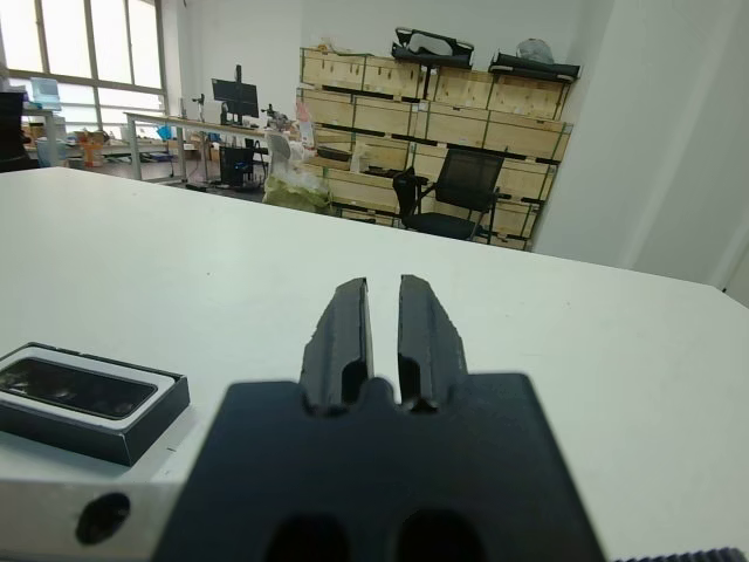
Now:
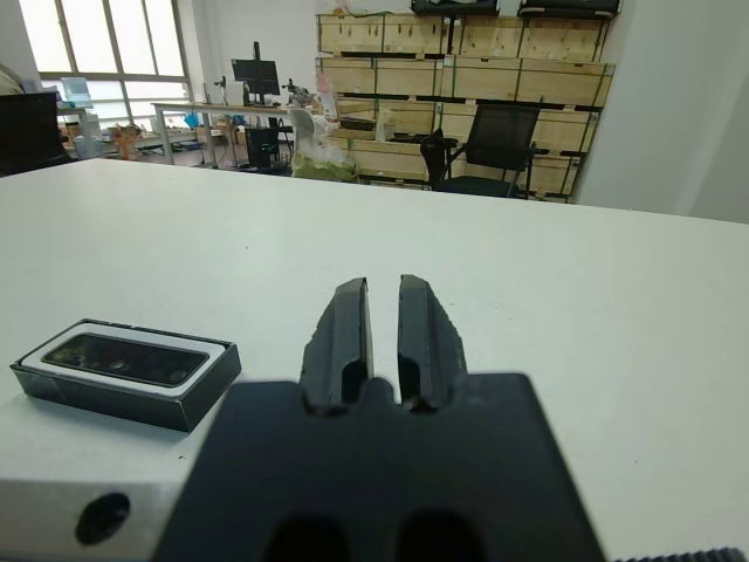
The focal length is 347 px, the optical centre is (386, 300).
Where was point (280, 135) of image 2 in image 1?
[255, 155]
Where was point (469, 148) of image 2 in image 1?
[439, 187]
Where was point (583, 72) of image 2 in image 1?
[544, 128]
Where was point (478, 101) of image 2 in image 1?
[448, 145]
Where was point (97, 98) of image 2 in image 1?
[67, 101]
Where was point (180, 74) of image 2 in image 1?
[158, 86]
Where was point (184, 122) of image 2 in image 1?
[156, 133]
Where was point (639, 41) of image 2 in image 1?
[595, 105]
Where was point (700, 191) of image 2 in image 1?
[644, 243]
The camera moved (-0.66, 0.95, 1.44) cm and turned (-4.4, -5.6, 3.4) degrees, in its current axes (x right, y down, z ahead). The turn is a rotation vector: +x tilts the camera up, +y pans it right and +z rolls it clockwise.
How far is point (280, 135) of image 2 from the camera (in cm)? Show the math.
Same point in image 1: (255, 155)
Lens distortion: small
Corrected for the turn = (255, 155) rotated by (4.4, 5.6, -3.4) degrees = (280, 135)
Shift in x = 280 − 280 = 0 px, too small to triangulate
Depth by eye ≈ 367.1 cm
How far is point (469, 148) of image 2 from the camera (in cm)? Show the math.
Same point in image 1: (439, 187)
Lens distortion: small
Corrected for the turn = (439, 187) rotated by (4.4, 5.6, -3.4) degrees = (468, 150)
Shift in y = 150 − 148 = 2 px, too small to triangulate
Depth by eye ≈ 247.2 cm
